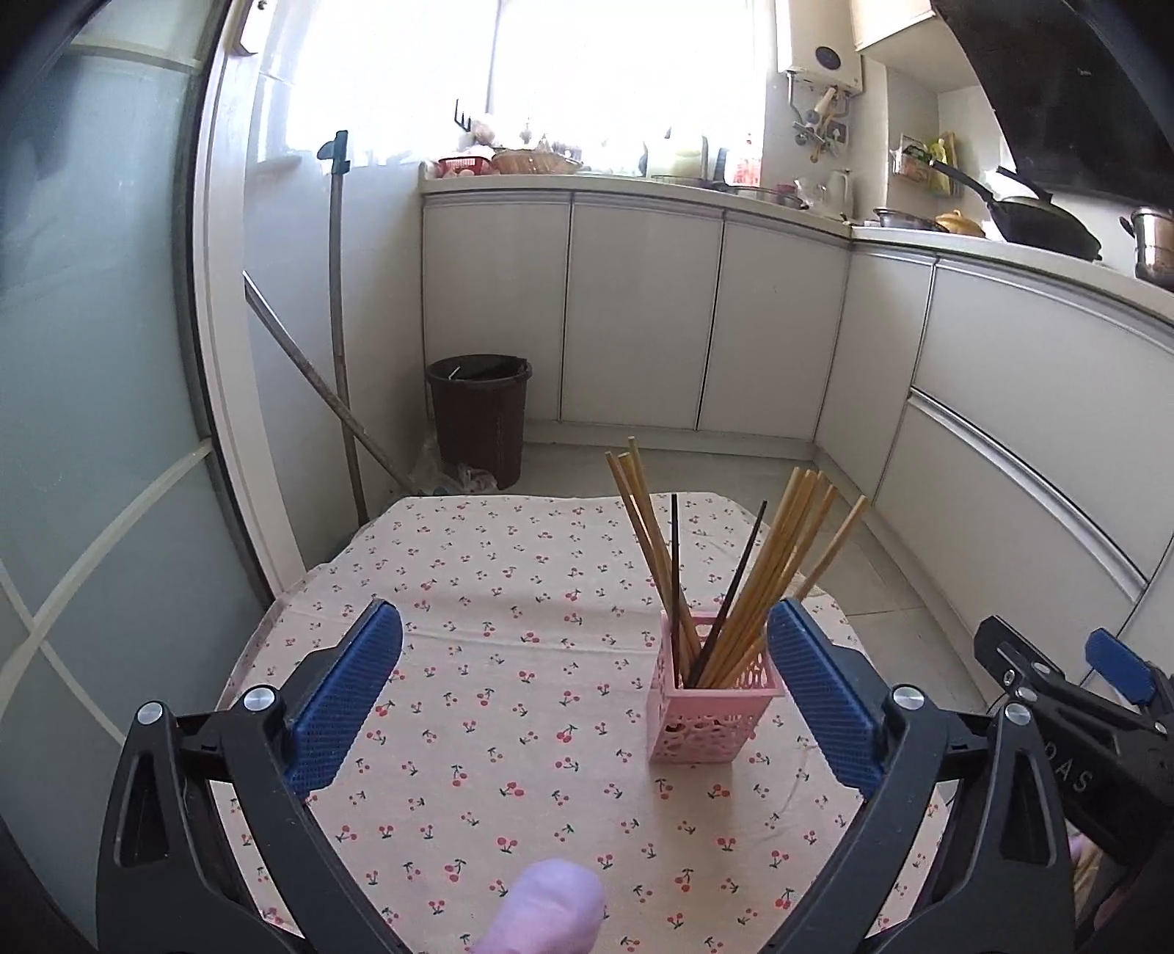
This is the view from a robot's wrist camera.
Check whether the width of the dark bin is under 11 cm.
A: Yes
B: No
B
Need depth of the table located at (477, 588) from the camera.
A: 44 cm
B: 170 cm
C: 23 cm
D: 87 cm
A
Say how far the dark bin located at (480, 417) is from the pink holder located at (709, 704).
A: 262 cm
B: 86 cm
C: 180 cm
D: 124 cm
B
